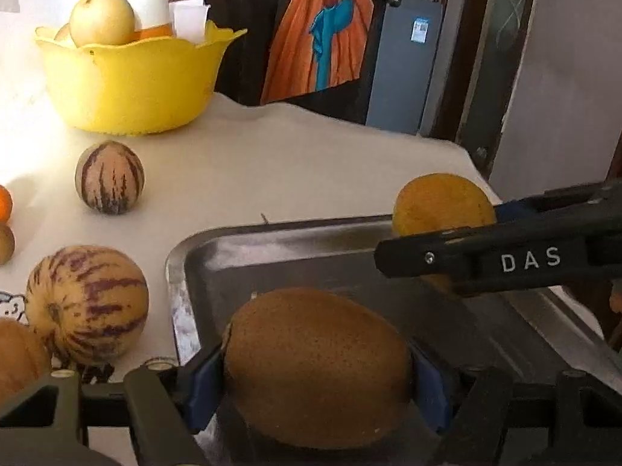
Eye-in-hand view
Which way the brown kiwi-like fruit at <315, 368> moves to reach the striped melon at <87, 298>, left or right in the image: left.
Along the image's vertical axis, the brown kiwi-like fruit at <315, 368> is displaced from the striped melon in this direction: down.
